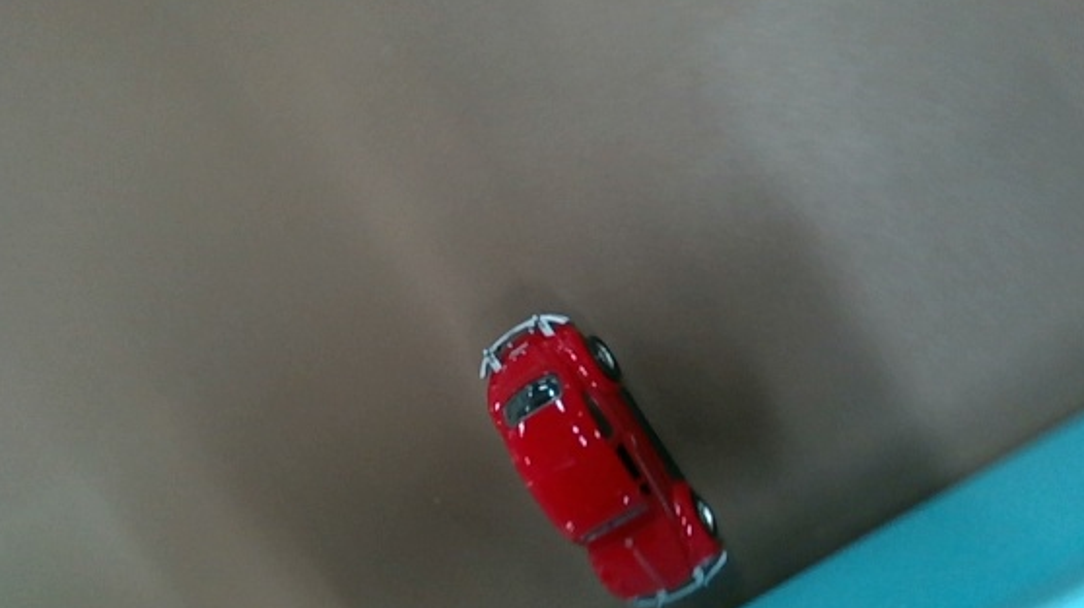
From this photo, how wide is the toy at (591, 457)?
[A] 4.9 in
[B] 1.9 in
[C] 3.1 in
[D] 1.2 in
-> [B] 1.9 in
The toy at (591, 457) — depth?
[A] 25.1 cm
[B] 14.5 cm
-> [A] 25.1 cm
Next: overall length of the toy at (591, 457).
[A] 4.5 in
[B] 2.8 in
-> [A] 4.5 in
